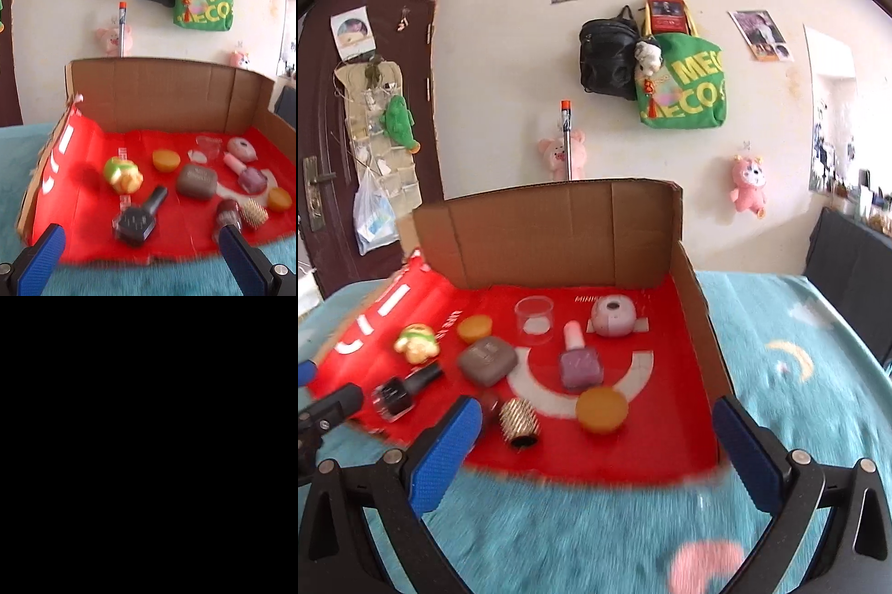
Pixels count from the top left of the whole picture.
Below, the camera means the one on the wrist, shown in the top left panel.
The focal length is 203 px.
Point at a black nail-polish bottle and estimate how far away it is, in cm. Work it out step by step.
Pixel: (139, 217)
Endpoints: (131, 205), (156, 223)
Size in pixels = sqrt((156 - 131)^2 + (223 - 205)^2) = 31 px
Physical size ≈ 3.0 cm
Distance = focal length * physical size / size in pixels = 203 * 3.0 / 31 = 19.6 cm
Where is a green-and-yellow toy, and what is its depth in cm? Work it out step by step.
Pixel: (123, 174)
Endpoints: (110, 158), (136, 191)
Size in pixels = sqrt((136 - 110)^2 + (191 - 158)^2) = 42 px
Physical size ≈ 4.8 cm
Distance = focal length * physical size / size in pixels = 203 * 4.8 / 42 = 23.2 cm
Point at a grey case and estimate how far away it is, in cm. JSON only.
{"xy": [197, 181], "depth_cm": 23.2}
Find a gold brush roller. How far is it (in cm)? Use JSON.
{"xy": [254, 214], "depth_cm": 19.2}
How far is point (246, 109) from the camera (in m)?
0.350
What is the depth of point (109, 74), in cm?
29.6
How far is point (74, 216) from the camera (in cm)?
19.1
